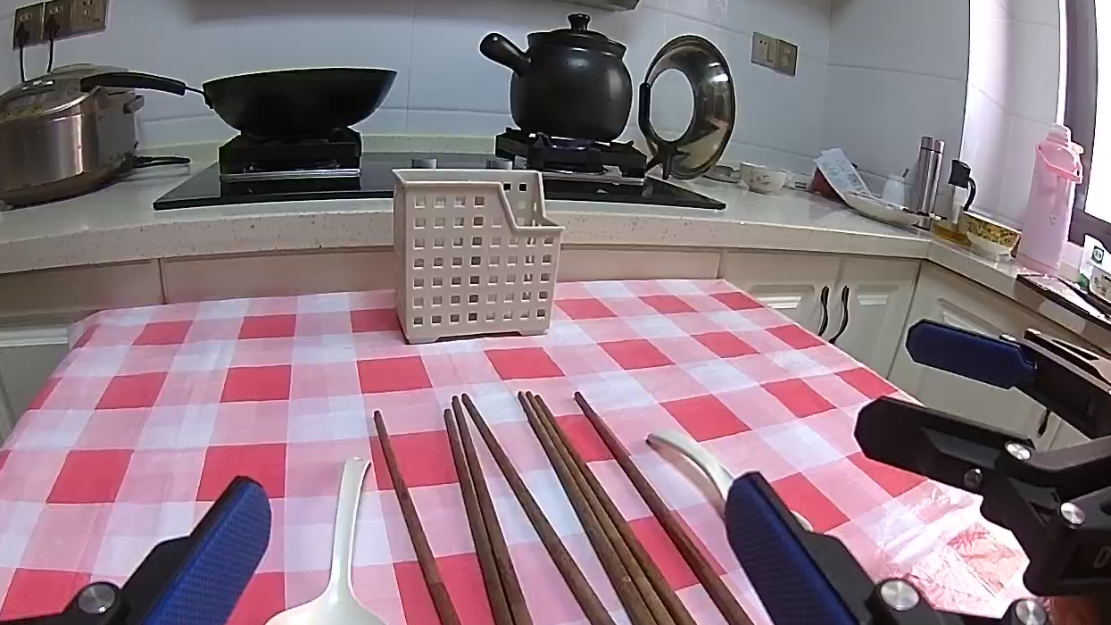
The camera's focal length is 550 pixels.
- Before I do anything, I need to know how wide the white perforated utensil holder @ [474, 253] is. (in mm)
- 150 mm
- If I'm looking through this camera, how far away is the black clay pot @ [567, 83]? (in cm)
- 81.0 cm
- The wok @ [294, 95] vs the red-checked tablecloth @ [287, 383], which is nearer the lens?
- the red-checked tablecloth
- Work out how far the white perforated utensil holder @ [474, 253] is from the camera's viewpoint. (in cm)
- 48.1 cm
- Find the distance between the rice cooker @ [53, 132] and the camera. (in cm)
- 59.0 cm
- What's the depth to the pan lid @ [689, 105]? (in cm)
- 102.4 cm
